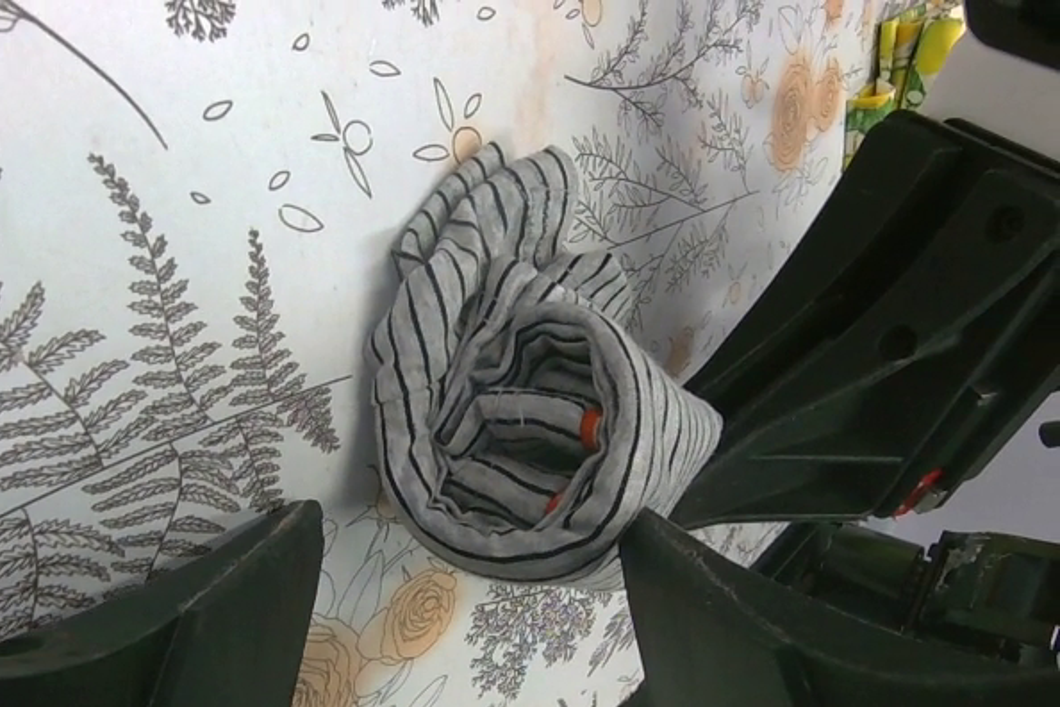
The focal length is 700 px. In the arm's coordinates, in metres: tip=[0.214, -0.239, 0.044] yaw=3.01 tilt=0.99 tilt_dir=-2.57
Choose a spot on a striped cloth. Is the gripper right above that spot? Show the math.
Striped cloth: pixel (530, 427)
Spot straight below the gripper: (468, 519)
Gap right in the picture ≈ 0.008 m
Gap up in the picture ≈ 0.020 m
Picture right, in the arm's axes = (cos(yaw), sin(yaw)) = (cos(3.01), sin(3.01)) = (-0.991, 0.131)
Picture up, in the arm's axes = (-sin(yaw), cos(yaw)) = (-0.131, -0.991)
Move = gap right * picture right + gap up * picture up = 0.008 * (-0.991, 0.131) + 0.020 * (-0.131, -0.991) = (-0.011, -0.019) m
New position = tip + move = (0.214, -0.239) + (-0.011, -0.019) = (0.203, -0.258) m
Length of the move = sqrt((-0.011)^2 + (-0.019)^2) = 0.022 m
Lined up (within 0.02 m)? 0.022 >= 0.02, so no
